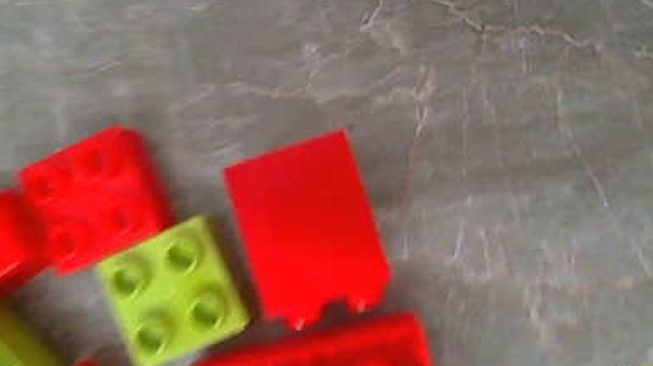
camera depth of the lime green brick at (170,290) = 17.5 cm.
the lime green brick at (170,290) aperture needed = 3.3 cm.
